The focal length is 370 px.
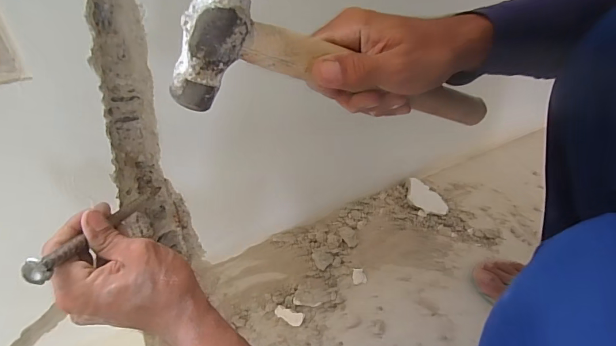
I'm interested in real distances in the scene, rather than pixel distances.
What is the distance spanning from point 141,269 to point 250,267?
0.324 meters

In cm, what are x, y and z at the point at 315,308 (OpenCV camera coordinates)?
(1.2, 20.3, 56.1)

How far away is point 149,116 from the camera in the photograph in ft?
1.384

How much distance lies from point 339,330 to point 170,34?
1.443 ft

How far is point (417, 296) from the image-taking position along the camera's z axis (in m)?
0.583

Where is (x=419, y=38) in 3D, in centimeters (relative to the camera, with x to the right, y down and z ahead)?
(8.3, -10.0, 27.8)

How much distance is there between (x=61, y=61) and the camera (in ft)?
1.087

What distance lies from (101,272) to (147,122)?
193mm

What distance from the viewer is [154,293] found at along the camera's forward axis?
295mm

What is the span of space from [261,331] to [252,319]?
2.2 cm

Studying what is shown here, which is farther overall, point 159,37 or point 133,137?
point 133,137

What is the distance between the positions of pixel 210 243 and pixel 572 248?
0.494 meters

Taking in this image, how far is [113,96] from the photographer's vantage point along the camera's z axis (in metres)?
0.408

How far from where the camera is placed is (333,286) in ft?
1.920

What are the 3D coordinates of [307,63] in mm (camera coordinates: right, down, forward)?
(0, -78, 267)

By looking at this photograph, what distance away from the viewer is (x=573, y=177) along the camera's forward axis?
1.118 feet

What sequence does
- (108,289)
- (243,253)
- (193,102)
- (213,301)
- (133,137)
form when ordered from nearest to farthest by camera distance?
(193,102) < (108,289) < (133,137) < (213,301) < (243,253)

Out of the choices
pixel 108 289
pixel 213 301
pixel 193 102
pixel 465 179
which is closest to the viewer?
pixel 193 102

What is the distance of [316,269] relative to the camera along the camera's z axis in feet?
1.967

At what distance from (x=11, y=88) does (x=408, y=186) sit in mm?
624

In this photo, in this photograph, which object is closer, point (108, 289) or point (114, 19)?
point (108, 289)

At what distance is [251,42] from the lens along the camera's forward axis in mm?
244

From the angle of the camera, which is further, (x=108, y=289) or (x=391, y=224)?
(x=391, y=224)
